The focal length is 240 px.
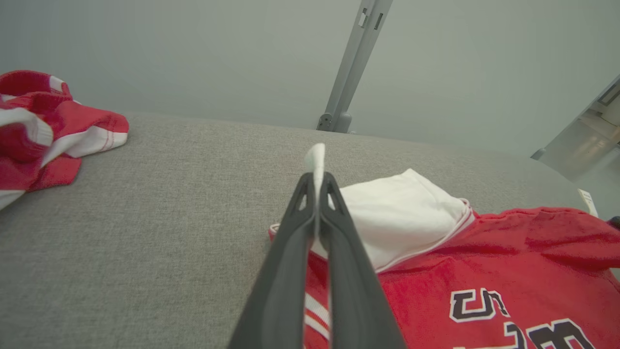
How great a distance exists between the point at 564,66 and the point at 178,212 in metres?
1.01

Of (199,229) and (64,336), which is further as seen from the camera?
(199,229)

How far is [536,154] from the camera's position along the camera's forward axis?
89.2cm

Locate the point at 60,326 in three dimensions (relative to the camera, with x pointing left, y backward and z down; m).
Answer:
(0.132, -0.115, 0.085)

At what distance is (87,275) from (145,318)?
0.150 ft

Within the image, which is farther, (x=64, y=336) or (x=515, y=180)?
(x=515, y=180)

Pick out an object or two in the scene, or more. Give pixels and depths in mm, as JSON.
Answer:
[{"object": "grey post", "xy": [350, 68], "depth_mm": 529}]

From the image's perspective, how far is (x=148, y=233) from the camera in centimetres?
16.3

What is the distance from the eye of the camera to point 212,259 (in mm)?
162

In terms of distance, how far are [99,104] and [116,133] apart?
0.36 m

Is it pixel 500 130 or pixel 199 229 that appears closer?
pixel 199 229

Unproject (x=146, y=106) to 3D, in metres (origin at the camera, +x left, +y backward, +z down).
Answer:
(0.344, -0.490, -0.127)

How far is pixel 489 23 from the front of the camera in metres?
0.52

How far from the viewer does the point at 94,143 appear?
7.79 inches

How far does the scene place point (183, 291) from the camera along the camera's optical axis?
0.14 metres

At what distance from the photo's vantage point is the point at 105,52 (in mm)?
406

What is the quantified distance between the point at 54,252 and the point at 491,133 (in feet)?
3.26

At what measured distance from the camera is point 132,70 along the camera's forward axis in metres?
0.44
